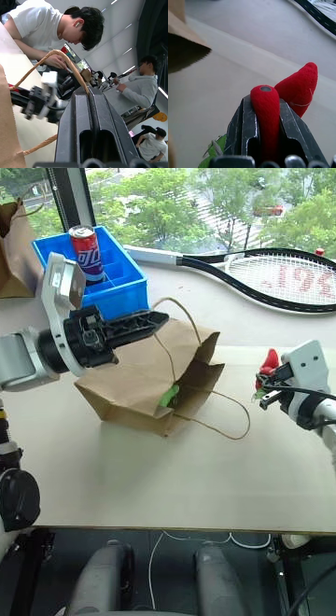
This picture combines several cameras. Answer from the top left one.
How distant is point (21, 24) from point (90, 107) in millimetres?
796

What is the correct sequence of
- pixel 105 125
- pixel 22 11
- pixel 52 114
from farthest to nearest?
pixel 22 11
pixel 52 114
pixel 105 125

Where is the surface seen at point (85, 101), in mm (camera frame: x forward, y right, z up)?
(74, 1, -9)

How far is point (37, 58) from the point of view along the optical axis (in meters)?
0.83

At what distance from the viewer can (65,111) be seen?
69 millimetres

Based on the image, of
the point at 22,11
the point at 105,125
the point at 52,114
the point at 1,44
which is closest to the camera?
the point at 105,125

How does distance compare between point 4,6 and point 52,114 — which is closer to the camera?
point 52,114

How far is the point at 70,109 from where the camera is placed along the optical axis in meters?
0.07

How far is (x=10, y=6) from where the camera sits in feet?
2.66

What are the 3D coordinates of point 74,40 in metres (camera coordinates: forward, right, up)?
(0.820, -0.058, 0.256)

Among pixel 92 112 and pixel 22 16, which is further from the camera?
pixel 22 16

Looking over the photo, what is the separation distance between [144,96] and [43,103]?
1265 millimetres

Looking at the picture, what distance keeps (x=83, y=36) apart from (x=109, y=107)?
2.542ft

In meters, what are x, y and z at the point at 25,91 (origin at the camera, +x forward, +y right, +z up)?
(0.261, -0.113, -0.015)

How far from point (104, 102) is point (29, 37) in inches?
33.33

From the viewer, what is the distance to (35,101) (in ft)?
0.79

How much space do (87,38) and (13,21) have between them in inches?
15.99

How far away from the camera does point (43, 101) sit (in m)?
0.24

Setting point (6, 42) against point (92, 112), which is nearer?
point (92, 112)

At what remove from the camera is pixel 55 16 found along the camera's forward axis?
0.80 meters

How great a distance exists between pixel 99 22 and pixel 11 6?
21.64 inches

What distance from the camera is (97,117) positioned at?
0.07 meters

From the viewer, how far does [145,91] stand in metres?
1.36
